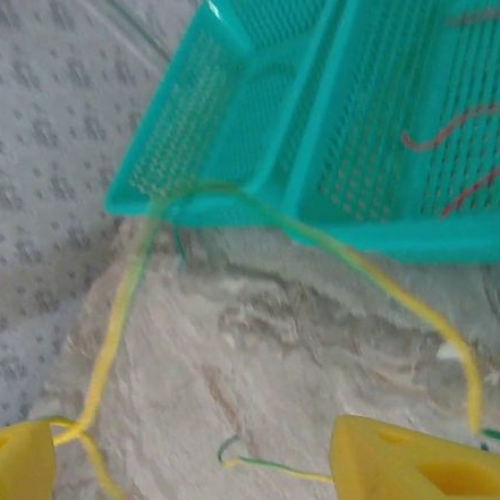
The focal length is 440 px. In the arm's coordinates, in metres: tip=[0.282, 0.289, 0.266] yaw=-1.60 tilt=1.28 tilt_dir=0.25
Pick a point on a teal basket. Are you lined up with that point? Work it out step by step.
Teal basket: at (295, 99)
Where the gripper would land if it went straight down: below the image
Error right in the image ≈ 0.008 m
Error up in the image ≈ 0.306 m
Image right, in the arm's axes = (cos(yaw), sin(yaw)) = (cos(-1.60), sin(-1.60)) = (-0.029, -1.000)
Image up, in the arm's axes = (-sin(yaw), cos(yaw)) = (1.000, -0.029)
Move = error right * image right + error up * image up = 0.008 * (-0.029, -1.000) + 0.306 * (1.000, -0.029) = (0.306, -0.017) m
Target = tip + move = (0.282, 0.289) + (0.306, -0.017) = (0.588, 0.272) m
Distance to move = sqrt(0.306^2 + (-0.017)^2) = 0.306 m
Lined up (within 0.02 m)? 0.306 >= 0.02, so no
